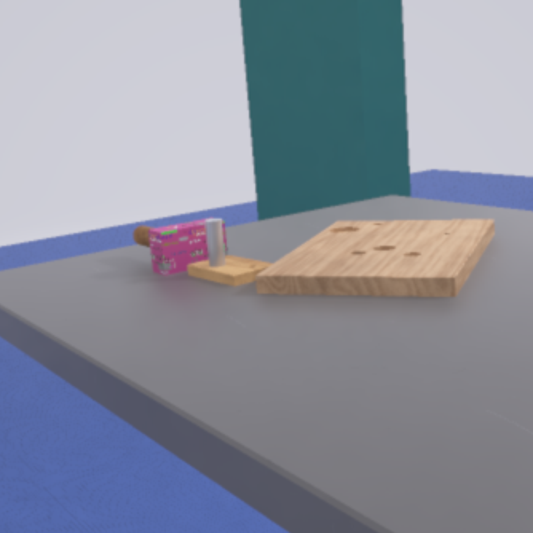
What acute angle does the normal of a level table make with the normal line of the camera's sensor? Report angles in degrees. 77 degrees
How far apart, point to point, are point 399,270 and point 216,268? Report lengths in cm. 15.8 centimetres
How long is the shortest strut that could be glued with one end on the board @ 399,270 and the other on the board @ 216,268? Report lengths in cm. 0.4 centimetres
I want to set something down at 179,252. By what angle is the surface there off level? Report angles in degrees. 90 degrees
